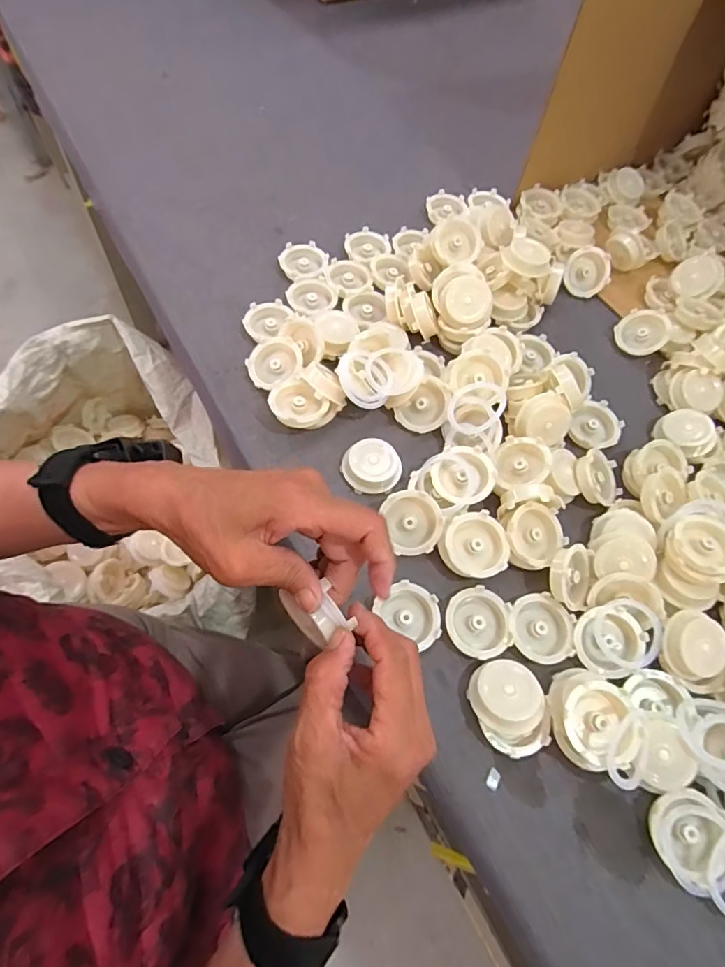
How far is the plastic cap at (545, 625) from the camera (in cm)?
43.6
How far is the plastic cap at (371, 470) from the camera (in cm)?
48.3
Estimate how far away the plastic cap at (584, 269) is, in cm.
63.4
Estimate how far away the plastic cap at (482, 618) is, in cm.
42.8
